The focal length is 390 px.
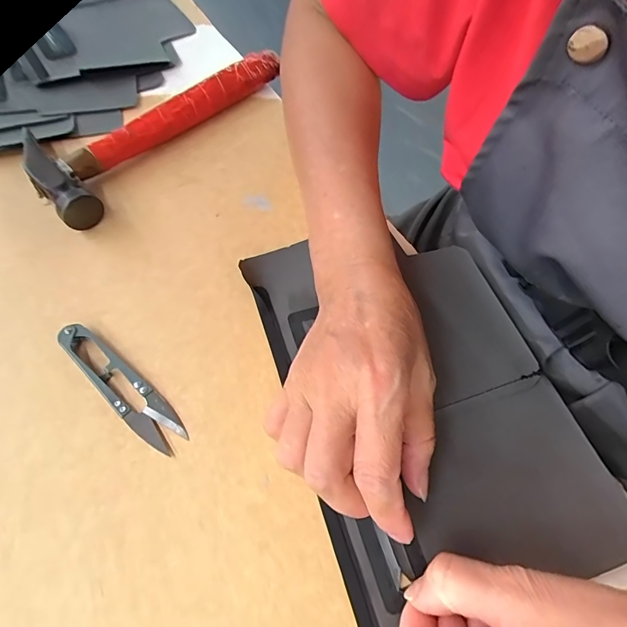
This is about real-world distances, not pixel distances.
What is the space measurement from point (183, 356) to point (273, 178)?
167 mm

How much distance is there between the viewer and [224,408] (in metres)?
0.241

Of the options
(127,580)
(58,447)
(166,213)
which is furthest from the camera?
(166,213)

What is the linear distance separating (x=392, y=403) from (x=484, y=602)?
88 millimetres

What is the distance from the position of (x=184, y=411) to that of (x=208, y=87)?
272 mm

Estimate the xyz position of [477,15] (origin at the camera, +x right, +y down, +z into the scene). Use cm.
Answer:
(8.3, -15.0, 19.8)

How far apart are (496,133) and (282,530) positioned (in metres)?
0.242

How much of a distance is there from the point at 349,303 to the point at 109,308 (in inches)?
6.53

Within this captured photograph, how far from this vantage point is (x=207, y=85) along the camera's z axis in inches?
13.27

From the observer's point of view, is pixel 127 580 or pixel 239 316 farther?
pixel 239 316

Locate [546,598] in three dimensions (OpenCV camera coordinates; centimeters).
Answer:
(9.1, 11.1, 15.3)

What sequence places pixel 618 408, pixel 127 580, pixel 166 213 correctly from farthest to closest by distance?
pixel 166 213
pixel 618 408
pixel 127 580

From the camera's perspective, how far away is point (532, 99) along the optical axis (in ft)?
0.613

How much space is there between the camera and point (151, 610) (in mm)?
194

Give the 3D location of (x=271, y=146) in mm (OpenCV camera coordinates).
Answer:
(-37, -147, 346)

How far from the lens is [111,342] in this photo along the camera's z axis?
0.835 feet

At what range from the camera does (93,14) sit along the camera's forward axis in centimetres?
43.1

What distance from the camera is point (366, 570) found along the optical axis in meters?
0.208

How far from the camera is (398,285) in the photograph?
228mm

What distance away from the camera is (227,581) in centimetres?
20.2

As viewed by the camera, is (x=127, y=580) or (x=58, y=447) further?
(x=58, y=447)

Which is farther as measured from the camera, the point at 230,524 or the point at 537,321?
the point at 537,321

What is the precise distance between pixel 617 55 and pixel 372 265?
0.136 metres
